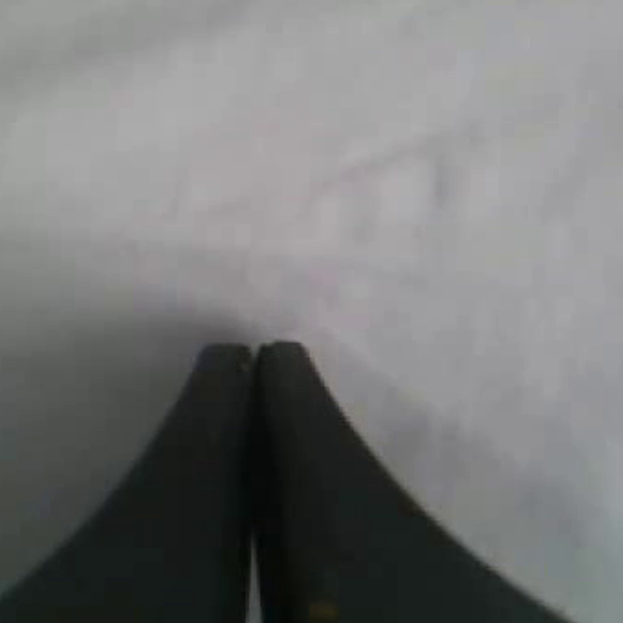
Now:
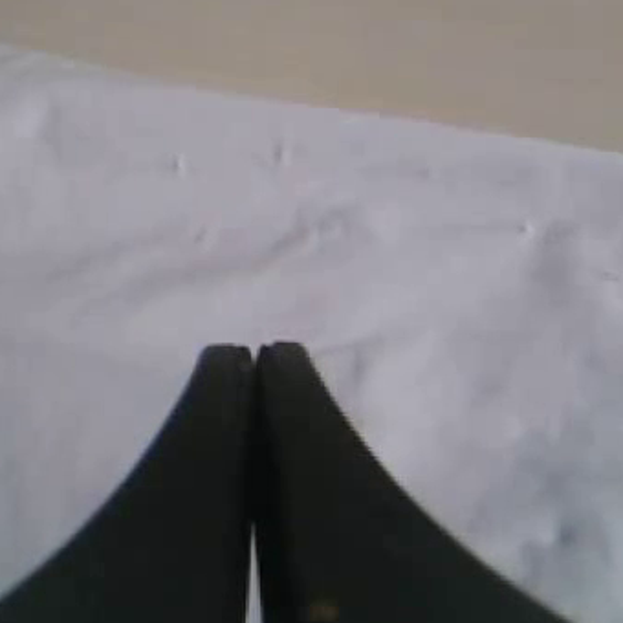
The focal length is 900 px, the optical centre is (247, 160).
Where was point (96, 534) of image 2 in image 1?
on the gripper
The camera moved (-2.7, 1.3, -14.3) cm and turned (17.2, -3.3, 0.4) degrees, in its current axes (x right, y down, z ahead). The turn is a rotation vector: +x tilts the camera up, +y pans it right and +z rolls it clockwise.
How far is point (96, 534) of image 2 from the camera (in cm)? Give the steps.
Same point in image 1: it moves with the camera, so can't triangulate
Estimated depth ≈ 7.5 cm
